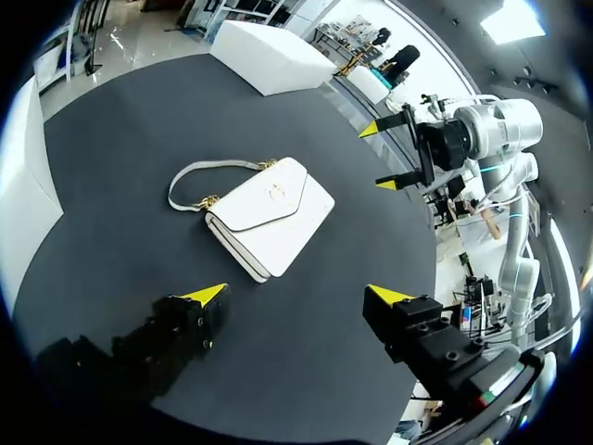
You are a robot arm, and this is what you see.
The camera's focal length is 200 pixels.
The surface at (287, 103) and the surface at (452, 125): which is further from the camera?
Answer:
Of the two, the surface at (287, 103) and the surface at (452, 125), the farther is the surface at (287, 103).
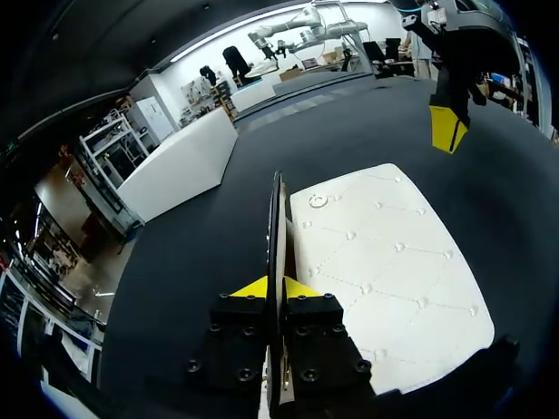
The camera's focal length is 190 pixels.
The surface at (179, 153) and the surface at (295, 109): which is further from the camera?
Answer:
Of the two, the surface at (179, 153) and the surface at (295, 109), the farther is the surface at (295, 109).
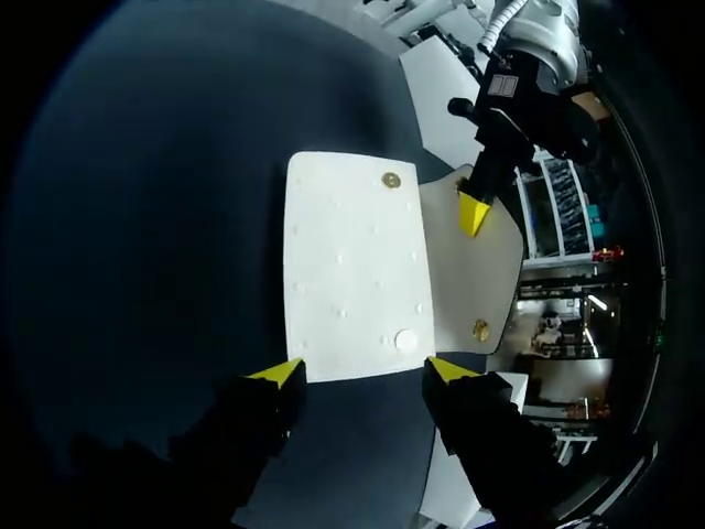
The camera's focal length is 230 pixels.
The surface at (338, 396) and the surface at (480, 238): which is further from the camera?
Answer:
Of the two, the surface at (338, 396) and the surface at (480, 238), the farther is the surface at (338, 396).
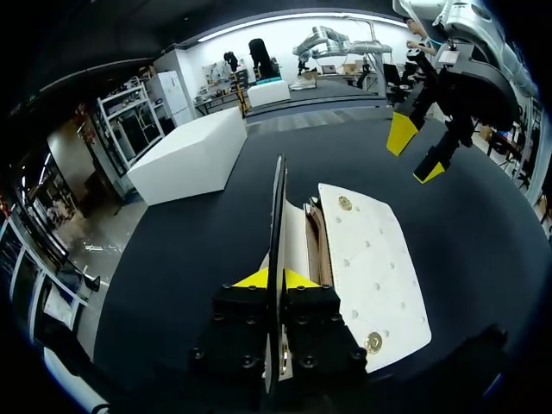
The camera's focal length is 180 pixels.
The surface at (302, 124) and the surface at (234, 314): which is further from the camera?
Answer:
Of the two, the surface at (302, 124) and the surface at (234, 314), the farther is the surface at (302, 124).
